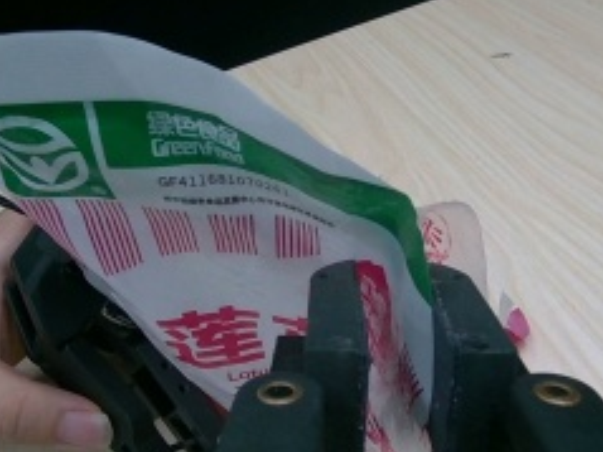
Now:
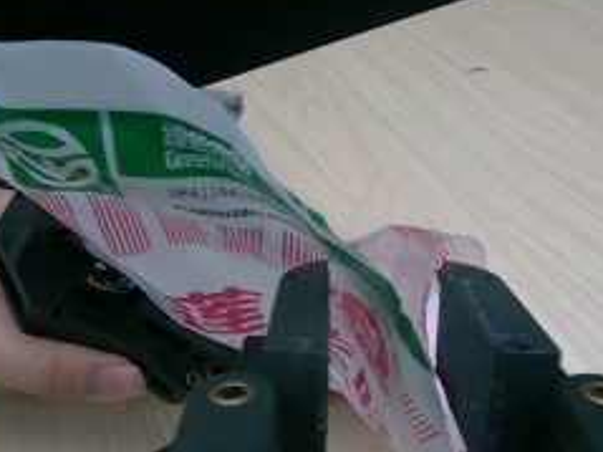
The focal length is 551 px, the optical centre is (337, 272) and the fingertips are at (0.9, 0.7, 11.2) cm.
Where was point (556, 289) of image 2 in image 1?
[585, 289]
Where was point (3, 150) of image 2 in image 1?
out of view
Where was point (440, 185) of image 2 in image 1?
[462, 178]
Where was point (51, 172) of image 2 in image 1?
[40, 174]
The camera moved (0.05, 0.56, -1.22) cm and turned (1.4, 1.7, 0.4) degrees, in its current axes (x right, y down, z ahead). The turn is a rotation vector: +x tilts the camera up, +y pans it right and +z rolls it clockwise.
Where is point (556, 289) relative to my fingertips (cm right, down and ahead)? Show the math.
Same point in image 1: (585, 289)
Lens distortion: small
Corrected for the turn = (585, 289) rotated by (-1.4, -1.7, -0.4) degrees = (566, 301)
Disparity in y = 301 - 289 = 12 px
Pixels from centre = 301 - 272 = 29 px
Depth = (focal length · move down - pixels from centre · move ahead) / disparity = (551 · 0.56 - 29 · (-1.22)) / 12 = (308.56 - (-35.38)) / 12 = 343.94 / 12 = 28.7 cm
Right of the camera = (x - centre x) · depth / focal length = (556 - 337) · 28.7 / 551 = 11.4 cm
Down from the camera = (y - centre y) · depth / focal length = (289 - 272) · 28.7 / 551 = 0.9 cm
Offset = (right, down, depth) - fingertips = (11.4, 0.9, 28.7) - (0.9, 0.7, 11.2) = (10.5, 0.2, 17.5) cm
Is that point where the fingertips would close? no
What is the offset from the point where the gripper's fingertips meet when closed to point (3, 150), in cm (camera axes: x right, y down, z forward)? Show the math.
Same point in image 1: out of view, so can't triangulate
Depth by eye ≈ 12.1 cm
Right of the camera = (x - centre x) · depth / focal length = (3 - 337) · 12.1 / 551 = -7.3 cm
Down from the camera = (y - centre y) · depth / focal length = (150 - 272) · 12.1 / 551 = -2.7 cm
Offset = (right, down, depth) - fingertips = (-7.3, -2.7, 12.1) - (0.9, 0.7, 11.2) = (-8.2, -3.4, 0.9) cm
Is that point where the fingertips would close? no
